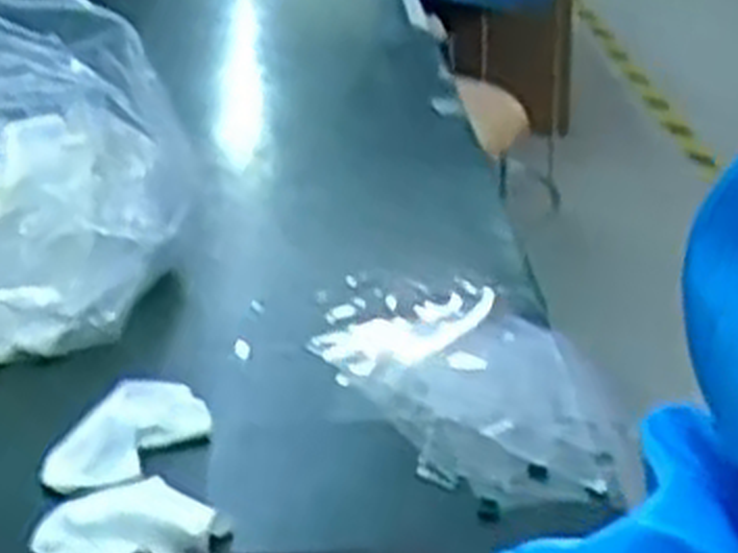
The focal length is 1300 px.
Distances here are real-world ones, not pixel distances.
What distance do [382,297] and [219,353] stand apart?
100mm

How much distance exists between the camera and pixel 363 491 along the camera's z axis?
0.499m

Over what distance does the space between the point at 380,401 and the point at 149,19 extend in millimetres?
1071

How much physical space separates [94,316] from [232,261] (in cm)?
9.2

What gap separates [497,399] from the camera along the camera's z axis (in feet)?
1.828

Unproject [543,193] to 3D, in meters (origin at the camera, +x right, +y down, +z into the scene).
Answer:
(0.325, -0.157, 2.458)

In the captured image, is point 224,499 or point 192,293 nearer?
point 224,499

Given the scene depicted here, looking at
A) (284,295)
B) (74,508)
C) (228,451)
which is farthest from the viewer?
(284,295)

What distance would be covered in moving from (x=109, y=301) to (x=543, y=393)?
0.195m

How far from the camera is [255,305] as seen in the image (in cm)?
61.3

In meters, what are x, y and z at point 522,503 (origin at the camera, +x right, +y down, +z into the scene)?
(0.058, 0.086, 0.503)

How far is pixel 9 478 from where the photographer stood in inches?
20.26

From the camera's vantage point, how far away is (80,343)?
576mm

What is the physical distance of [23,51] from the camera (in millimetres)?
585

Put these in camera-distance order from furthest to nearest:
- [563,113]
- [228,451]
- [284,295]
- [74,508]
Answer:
[563,113]
[284,295]
[228,451]
[74,508]

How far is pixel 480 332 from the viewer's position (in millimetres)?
605

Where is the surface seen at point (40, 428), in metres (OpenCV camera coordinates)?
(-0.137, 0.063, 0.540)

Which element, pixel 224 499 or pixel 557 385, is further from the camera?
pixel 557 385

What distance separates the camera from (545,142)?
2.567 meters

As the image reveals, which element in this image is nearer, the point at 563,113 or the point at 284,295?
the point at 284,295

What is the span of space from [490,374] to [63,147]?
0.219m

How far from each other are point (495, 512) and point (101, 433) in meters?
0.151

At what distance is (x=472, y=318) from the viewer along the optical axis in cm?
60.9
